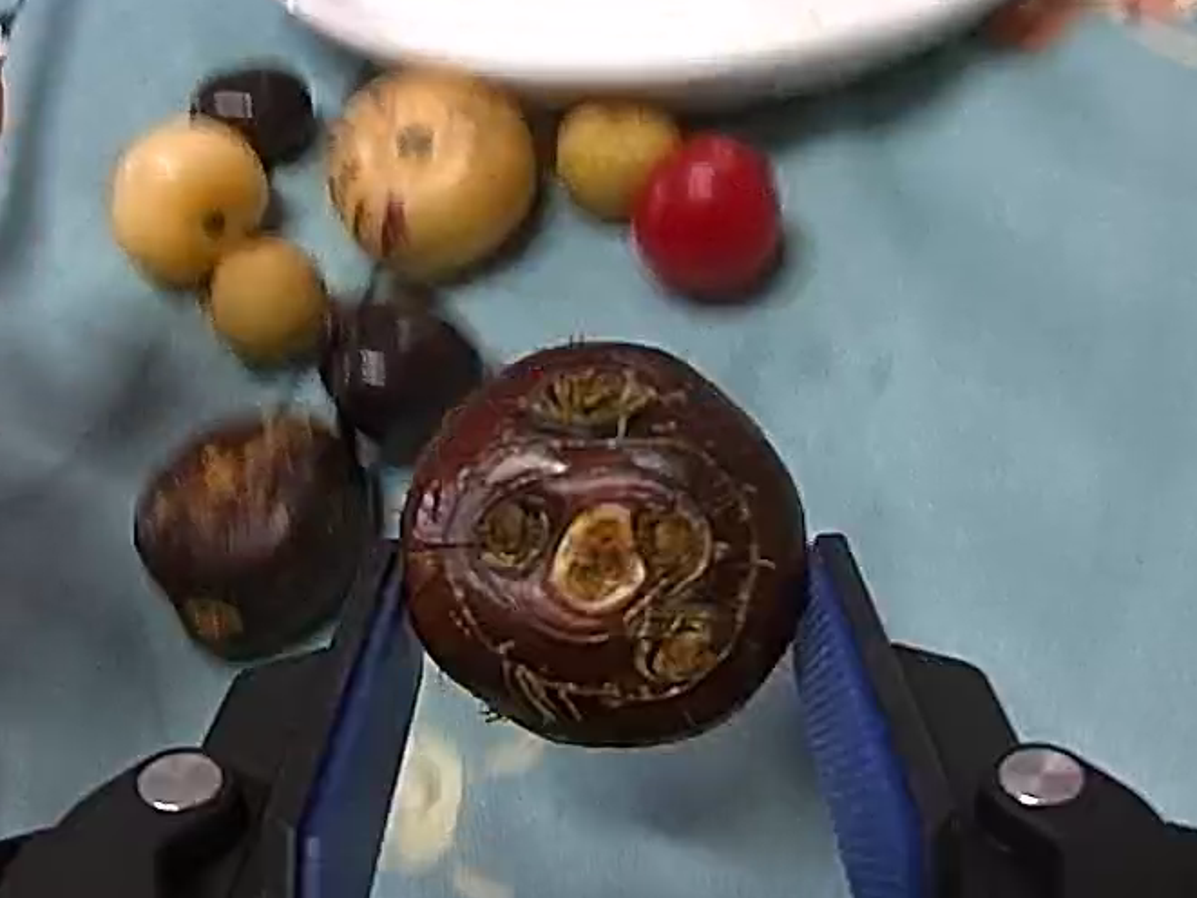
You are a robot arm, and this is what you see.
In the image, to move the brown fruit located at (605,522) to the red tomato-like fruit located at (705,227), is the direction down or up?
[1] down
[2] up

[2] up

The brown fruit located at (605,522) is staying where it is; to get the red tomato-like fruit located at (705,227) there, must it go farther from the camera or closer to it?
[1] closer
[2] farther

[1] closer

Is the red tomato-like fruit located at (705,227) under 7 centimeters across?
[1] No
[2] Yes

[2] Yes

